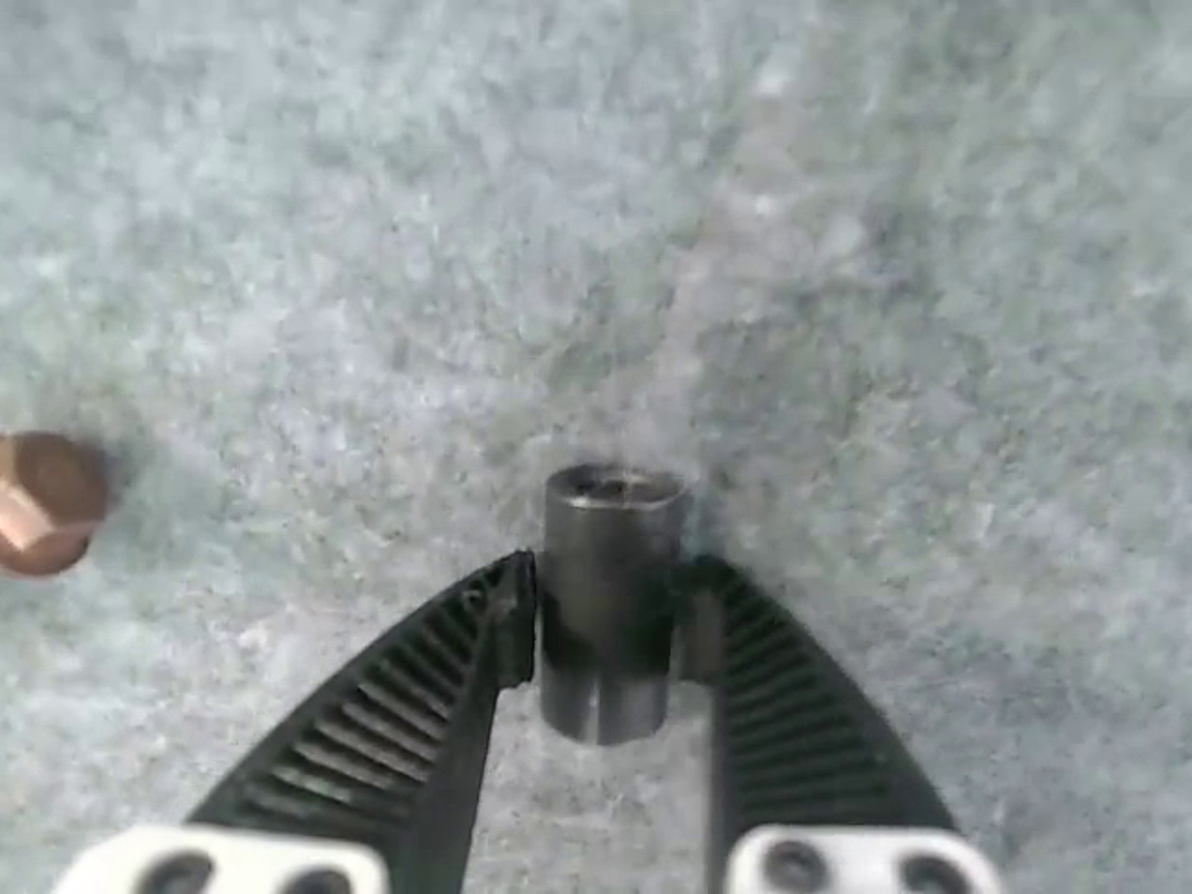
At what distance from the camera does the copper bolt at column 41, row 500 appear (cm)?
10.6

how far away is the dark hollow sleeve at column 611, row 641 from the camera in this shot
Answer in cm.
11.1

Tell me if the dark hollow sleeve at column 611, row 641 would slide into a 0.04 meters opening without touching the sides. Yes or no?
Yes.

